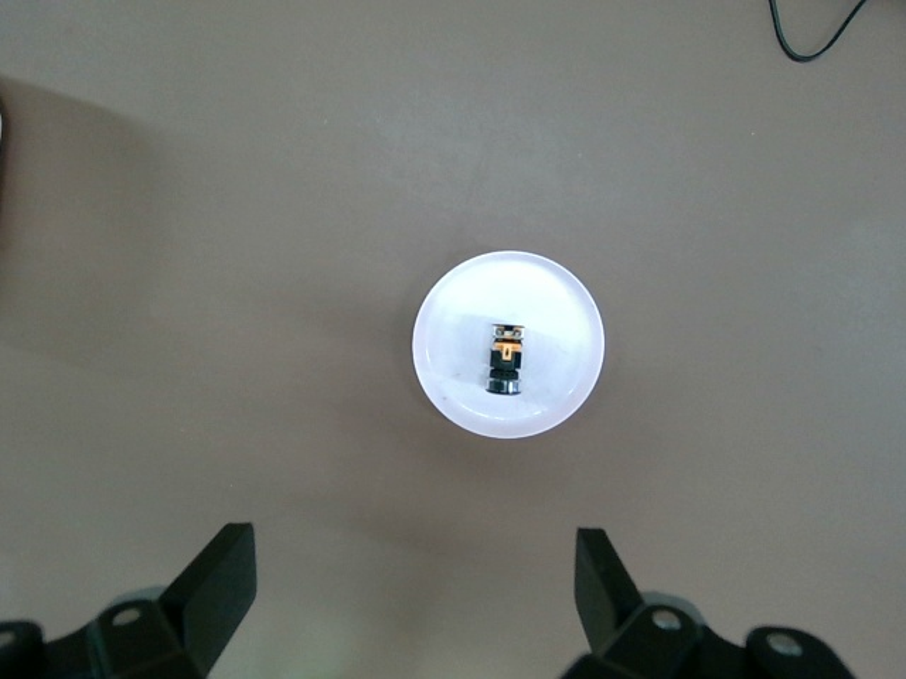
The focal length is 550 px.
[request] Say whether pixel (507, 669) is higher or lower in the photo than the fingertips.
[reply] In the photo, pixel (507, 669) appears lower than the fingertips.
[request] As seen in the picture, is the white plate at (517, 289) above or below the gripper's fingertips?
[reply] The white plate at (517, 289) appears above the gripper's fingertips in the picture.
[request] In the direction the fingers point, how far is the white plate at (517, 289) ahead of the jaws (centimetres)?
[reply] Still 37.8 cm.
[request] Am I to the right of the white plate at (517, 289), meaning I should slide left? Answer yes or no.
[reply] no
